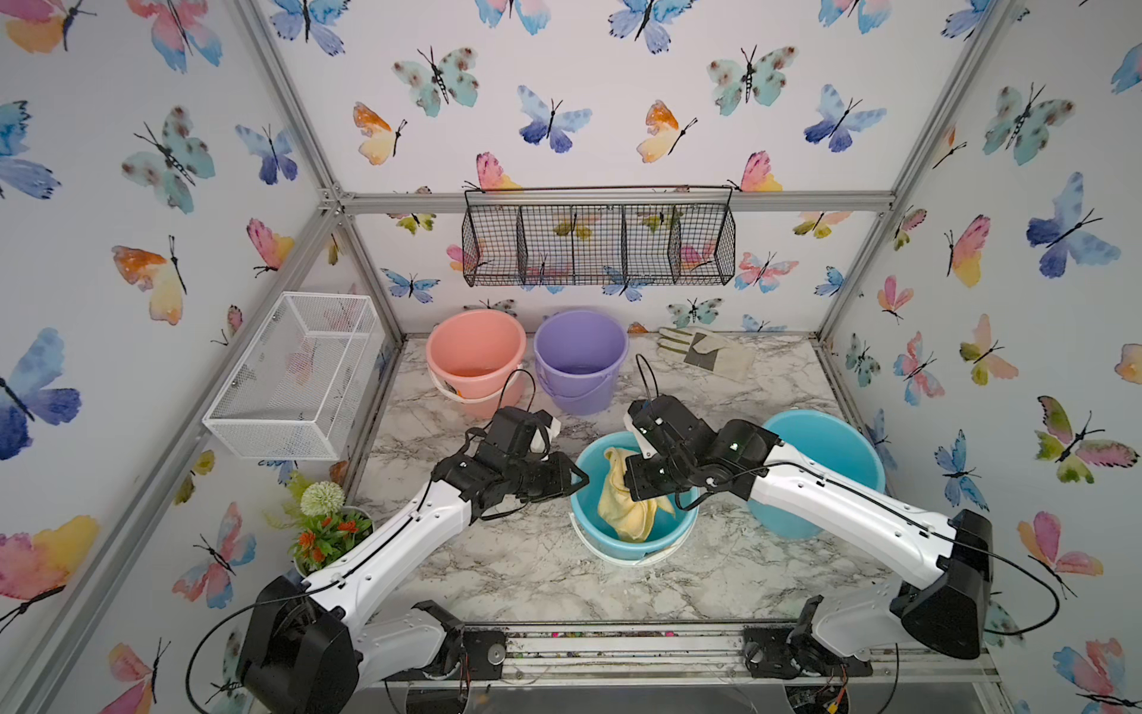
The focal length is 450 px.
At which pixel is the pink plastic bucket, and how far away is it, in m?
(479, 355), 0.958 m
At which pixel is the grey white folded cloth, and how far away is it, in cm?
(708, 348), 119.7 cm
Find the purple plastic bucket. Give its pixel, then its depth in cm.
(580, 372), 91.6 cm
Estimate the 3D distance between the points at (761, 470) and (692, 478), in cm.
8.4
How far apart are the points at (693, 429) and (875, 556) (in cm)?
22.6
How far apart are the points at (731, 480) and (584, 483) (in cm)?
31.5
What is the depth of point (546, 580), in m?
0.84
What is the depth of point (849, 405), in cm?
115.1
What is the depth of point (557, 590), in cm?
82.5
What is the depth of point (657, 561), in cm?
75.5
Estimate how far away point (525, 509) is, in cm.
92.1
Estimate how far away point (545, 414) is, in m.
0.77
